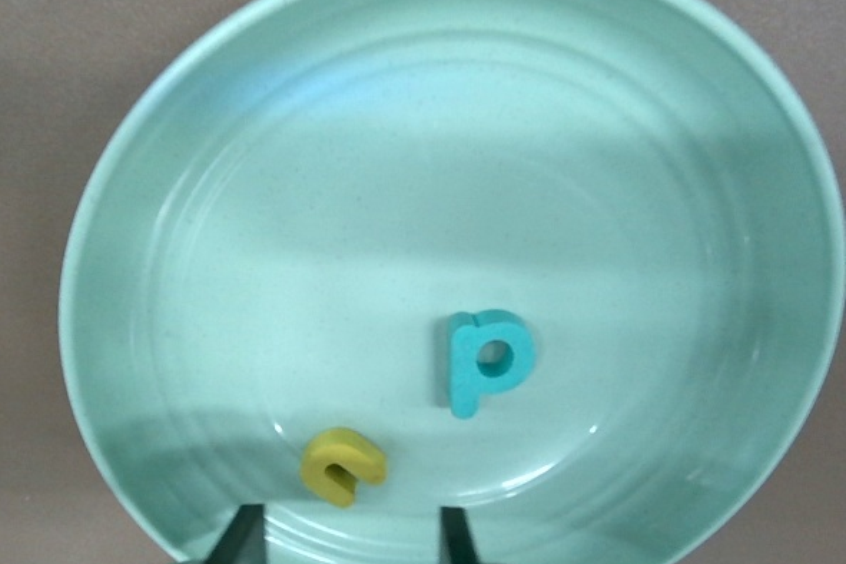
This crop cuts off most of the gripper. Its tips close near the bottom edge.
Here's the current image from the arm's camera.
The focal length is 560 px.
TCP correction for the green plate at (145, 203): Left by 46 mm, up by 94 mm
